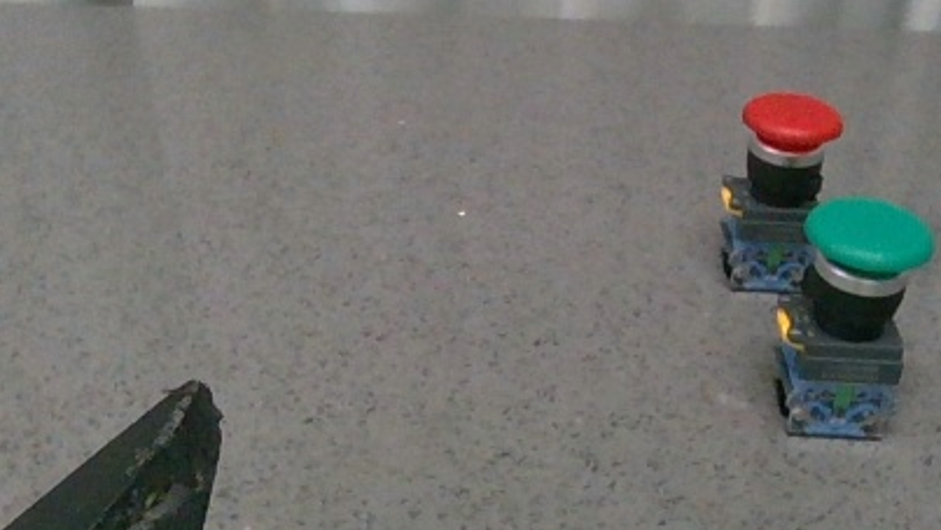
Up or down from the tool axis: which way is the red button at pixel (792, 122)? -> Down
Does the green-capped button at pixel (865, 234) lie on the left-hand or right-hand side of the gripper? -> Right
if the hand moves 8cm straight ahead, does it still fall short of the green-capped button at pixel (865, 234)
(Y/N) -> Y
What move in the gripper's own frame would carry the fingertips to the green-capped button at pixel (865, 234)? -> Right 9.5cm, then down 7.4cm, then forward 15.2cm
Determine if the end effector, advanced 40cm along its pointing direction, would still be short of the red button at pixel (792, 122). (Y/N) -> N
